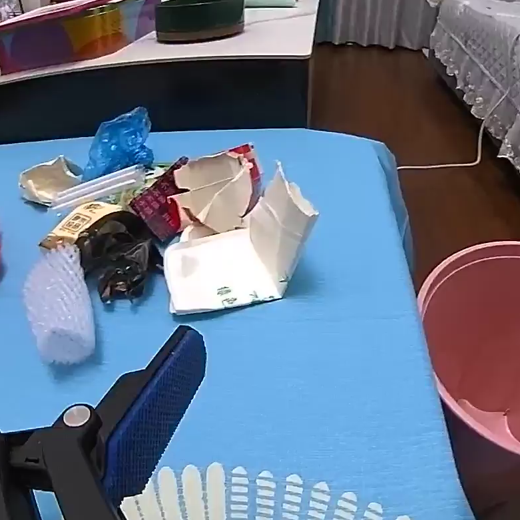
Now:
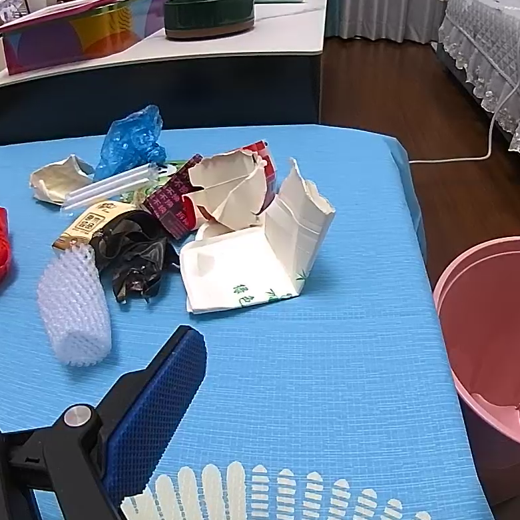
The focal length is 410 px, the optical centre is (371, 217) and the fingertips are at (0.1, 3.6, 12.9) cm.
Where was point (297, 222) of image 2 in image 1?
[280, 224]
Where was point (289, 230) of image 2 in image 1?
[273, 233]
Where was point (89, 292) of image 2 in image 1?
[74, 291]
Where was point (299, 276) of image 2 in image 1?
[282, 279]
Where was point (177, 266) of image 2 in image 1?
[161, 267]
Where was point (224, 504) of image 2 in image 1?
[203, 504]
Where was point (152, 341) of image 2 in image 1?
[136, 341]
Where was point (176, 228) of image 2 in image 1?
[162, 230]
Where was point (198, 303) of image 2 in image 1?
[181, 304]
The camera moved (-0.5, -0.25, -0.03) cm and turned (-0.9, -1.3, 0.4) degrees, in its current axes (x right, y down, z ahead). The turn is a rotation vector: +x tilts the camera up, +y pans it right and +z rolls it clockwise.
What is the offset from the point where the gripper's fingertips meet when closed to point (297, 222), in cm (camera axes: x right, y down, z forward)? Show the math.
Same point in image 1: (280, 224)
Lens distortion: small
Without the rotation = (280, 224) rotated by (0.9, 1.3, -0.4) degrees = (290, 218)
Parallax in x = 290 - 297 = -7 px, too small to triangulate
Estimated depth ≈ 28.4 cm
Right of the camera = (x - centre x) · depth / focal length = (297 - 371) · 28.4 / 410 = -5.1 cm
Down from the camera = (y - centre y) · depth / focal length = (222 - 217) · 28.4 / 410 = 0.3 cm
From the fingertips = (right, down, depth) - fingertips = (-5.1, 0.3, 28.4) - (0.1, 3.6, 12.9) = (-5.2, -3.3, 15.5) cm
Would the fingertips close on that exact spot? no
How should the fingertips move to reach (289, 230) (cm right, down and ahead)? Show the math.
Same point in image 1: (273, 233)
Lens distortion: small
Without the rotation = (273, 233) rotated by (0.9, 1.3, -0.4) degrees = (283, 227)
Parallax in x = 283 - 289 = -6 px, too small to triangulate
Estimated depth ≈ 29.6 cm
Right of the camera = (x - centre x) · depth / focal length = (289 - 371) · 29.6 / 410 = -5.9 cm
Down from the camera = (y - centre y) · depth / focal length = (230 - 217) · 29.6 / 410 = 0.9 cm
From the fingertips = (right, down, depth) - fingertips = (-5.9, 0.9, 29.6) - (0.1, 3.6, 12.9) = (-6.0, -2.7, 16.7) cm
Would the fingertips close on that exact spot? no
